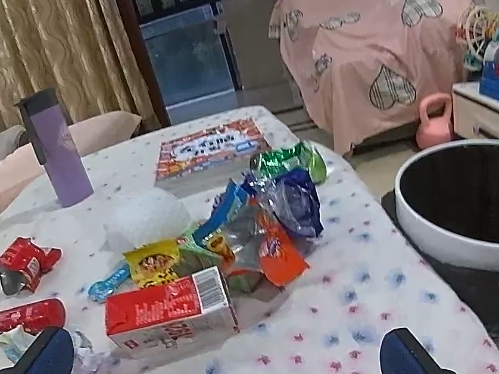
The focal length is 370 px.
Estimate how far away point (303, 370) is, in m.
0.210
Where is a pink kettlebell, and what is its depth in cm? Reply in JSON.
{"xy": [433, 130], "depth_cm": 133.4}
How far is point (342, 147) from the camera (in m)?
1.446
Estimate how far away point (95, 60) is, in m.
2.148
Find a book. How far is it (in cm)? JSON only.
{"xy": [209, 156], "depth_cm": 50.2}
